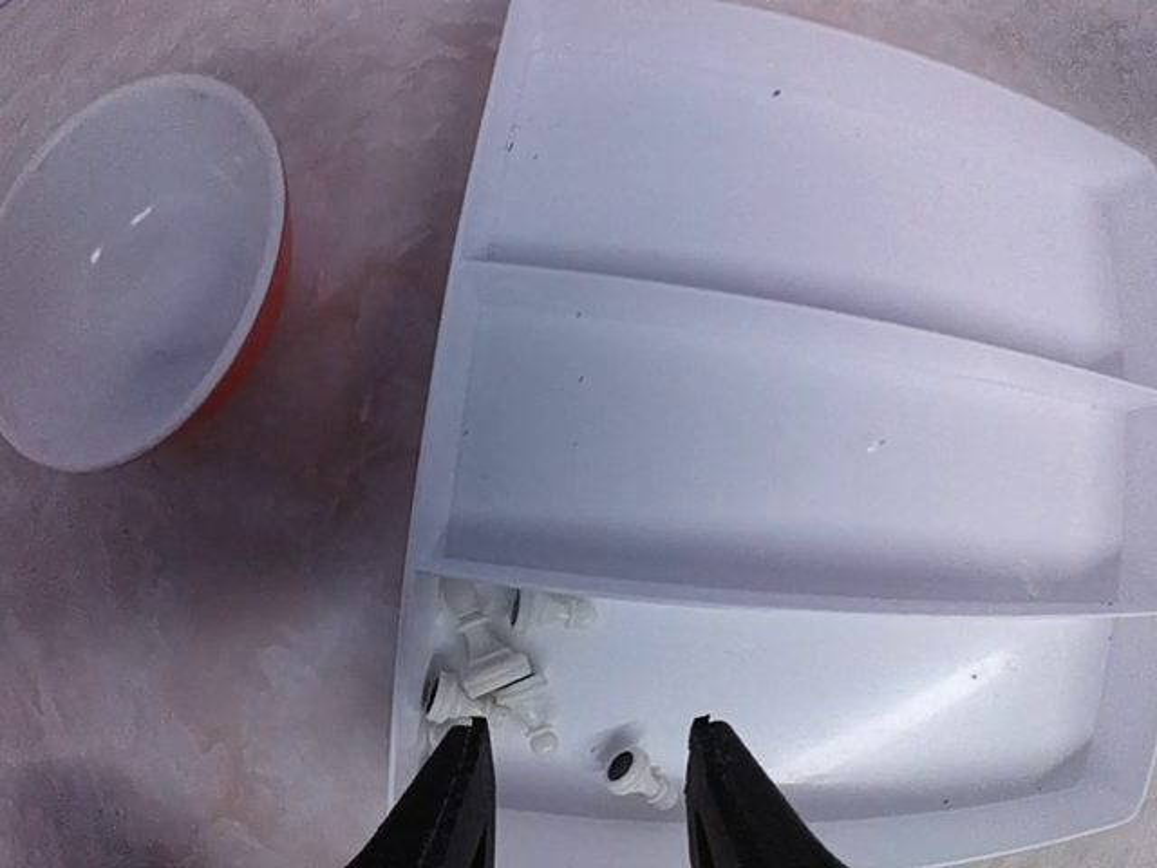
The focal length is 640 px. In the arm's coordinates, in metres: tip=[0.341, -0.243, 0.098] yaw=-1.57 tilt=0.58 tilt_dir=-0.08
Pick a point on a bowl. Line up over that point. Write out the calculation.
Bowl: at (147, 243)
Where the gripper would land: (572, 644)
Offset right in the image ≈ -0.141 m
Offset up in the image ≈ 0.127 m
Image right, in the arm's axes = (cos(yaw), sin(yaw)) = (cos(-1.57), sin(-1.57)) = (0.001, -1.000)
Image up, in the arm's axes = (-sin(yaw), cos(yaw)) = (1.000, 0.001)
Move = offset right × image right + offset up × image up = -0.141 × (0.001, -1.000) + 0.127 × (1.000, 0.001) = (0.127, 0.141) m
Goal = tip + move = (0.341, -0.243) + (0.127, 0.141) = (0.468, -0.102) m
Length of the move = √(0.127² + 0.141²) = 0.190 m
Lined up before the move (within 0.02 m)? 0.190 ≥ 0.02, so no
